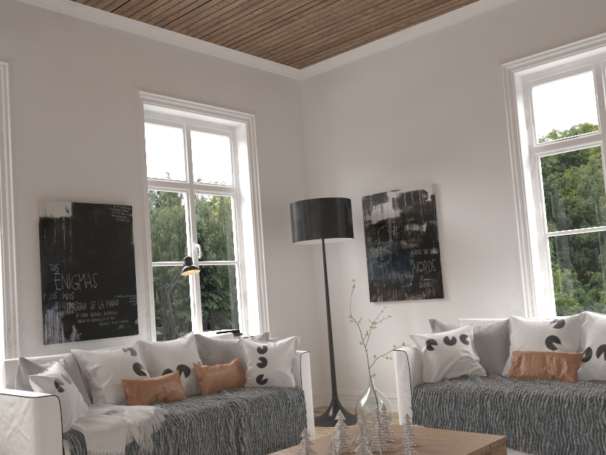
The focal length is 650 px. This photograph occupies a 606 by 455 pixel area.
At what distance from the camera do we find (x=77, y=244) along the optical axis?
4.22 metres

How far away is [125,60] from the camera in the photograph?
15.6 ft

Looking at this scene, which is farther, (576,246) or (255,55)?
(255,55)

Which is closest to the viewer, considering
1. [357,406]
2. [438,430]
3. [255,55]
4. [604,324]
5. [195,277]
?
[438,430]

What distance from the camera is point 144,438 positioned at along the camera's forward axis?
330 centimetres

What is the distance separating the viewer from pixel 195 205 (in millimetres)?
5347

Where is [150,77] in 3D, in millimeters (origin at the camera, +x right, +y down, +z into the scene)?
(-1147, -1127, 4895)

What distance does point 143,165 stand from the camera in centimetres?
476

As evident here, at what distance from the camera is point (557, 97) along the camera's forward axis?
15.9 ft

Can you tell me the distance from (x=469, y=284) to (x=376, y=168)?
128 cm

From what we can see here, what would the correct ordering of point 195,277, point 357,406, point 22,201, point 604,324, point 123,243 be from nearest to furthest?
point 604,324, point 22,201, point 123,243, point 357,406, point 195,277

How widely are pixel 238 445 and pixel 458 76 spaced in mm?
3204

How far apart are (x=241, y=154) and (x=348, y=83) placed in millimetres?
1138

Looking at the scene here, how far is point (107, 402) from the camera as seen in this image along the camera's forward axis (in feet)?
11.9

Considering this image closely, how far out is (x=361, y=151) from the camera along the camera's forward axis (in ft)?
18.8

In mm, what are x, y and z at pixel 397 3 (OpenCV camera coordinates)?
(690, -1641, 4880)

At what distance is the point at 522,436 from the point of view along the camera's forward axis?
138 inches

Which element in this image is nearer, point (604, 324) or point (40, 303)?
point (604, 324)

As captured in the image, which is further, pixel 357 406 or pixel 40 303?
pixel 357 406

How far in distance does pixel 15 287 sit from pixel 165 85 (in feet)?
6.38

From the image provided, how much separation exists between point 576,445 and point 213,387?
2.07 meters

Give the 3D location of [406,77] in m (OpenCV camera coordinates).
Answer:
(0.84, -1.23, 5.45)

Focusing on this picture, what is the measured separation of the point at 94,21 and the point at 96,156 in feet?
3.17
